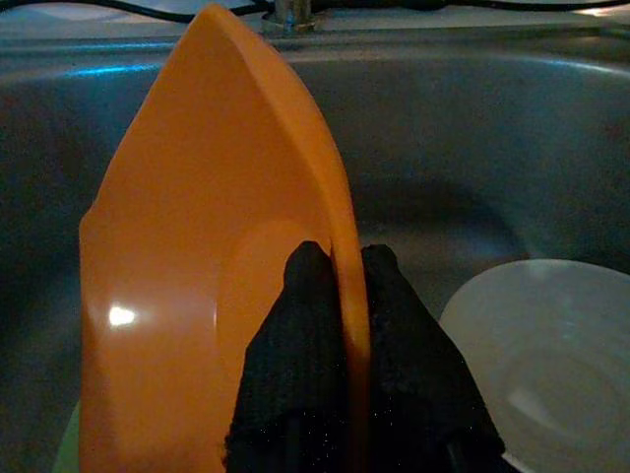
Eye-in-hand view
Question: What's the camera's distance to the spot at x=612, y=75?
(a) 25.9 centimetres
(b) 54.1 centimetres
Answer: a

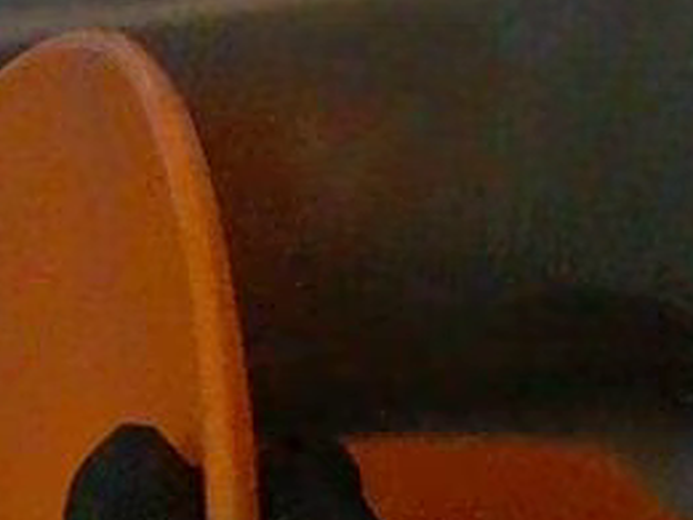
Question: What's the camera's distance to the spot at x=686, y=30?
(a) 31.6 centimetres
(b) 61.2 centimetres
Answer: a

